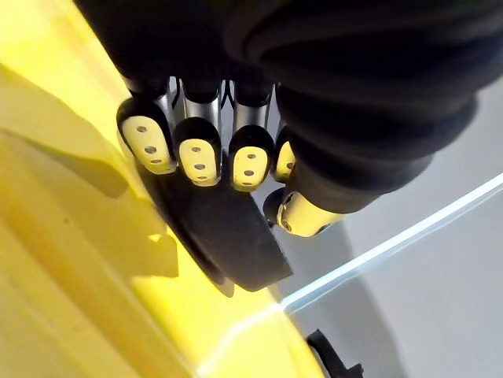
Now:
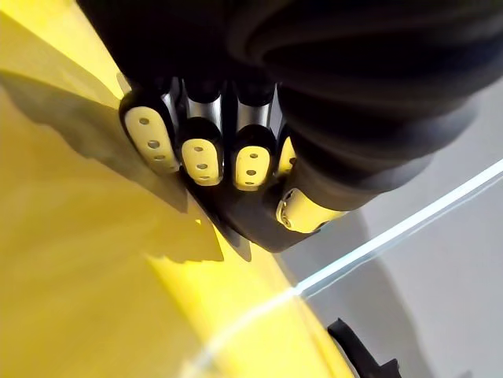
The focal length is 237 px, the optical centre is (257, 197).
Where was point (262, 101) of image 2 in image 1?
on the gripper
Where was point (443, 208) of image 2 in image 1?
[423, 231]
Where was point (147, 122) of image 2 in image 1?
moved
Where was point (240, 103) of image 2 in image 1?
on the gripper
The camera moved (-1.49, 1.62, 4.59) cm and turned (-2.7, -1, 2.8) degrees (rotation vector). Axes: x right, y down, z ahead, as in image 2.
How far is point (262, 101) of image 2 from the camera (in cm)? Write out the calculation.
Same point in image 1: it moves with the camera, so can't triangulate
Estimated depth ≈ 10.9 cm
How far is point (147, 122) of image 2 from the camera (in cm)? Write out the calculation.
Same point in image 1: it moved, so can't triangulate
Estimated depth ≈ 10.8 cm
